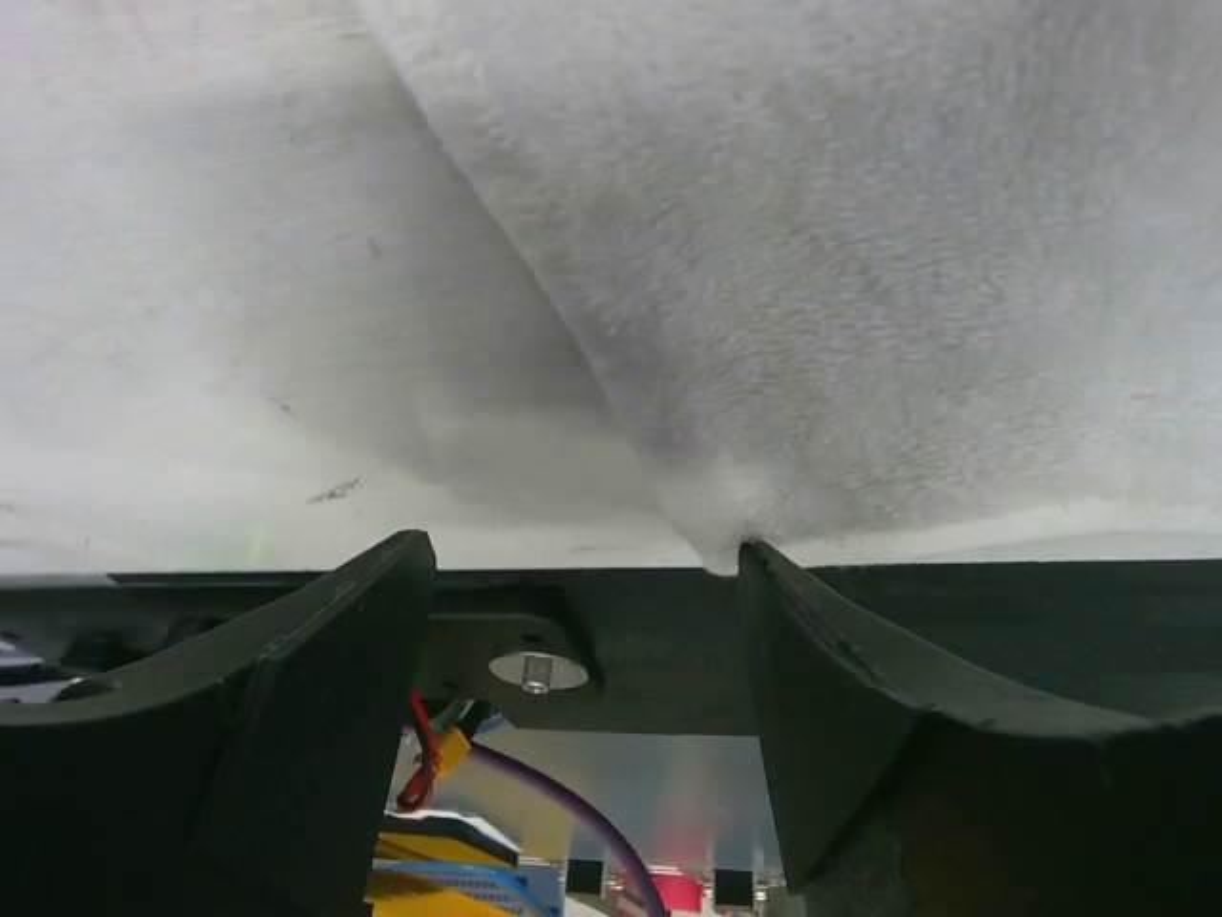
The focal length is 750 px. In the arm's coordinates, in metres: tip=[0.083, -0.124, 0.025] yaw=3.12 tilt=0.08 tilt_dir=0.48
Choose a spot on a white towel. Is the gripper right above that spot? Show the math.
White towel: at (875, 258)
Going straight down, the gripper lands at: (589, 493)
Offset right in the picture ≈ 0.041 m
Offset up in the picture ≈ 0.065 m
Picture right, in the arm's axes = (cos(yaw), sin(yaw)) = (cos(3.12), sin(3.12)) = (-1.000, 0.022)
Picture up, in the arm's axes = (-sin(yaw), cos(yaw)) = (-0.022, -1.000)
Move = offset right × picture right + offset up × picture up = 0.041 × (-1.000, 0.022) + 0.065 × (-0.022, -1.000) = (-0.042, -0.064) m
Target = tip + move = (0.083, -0.124) + (-0.042, -0.064) = (0.041, -0.188) m
Length of the move = √((-0.042)² + (-0.064)²) = 0.077 m
Lined up (within 0.02 m)? 0.077 ≥ 0.02, so no
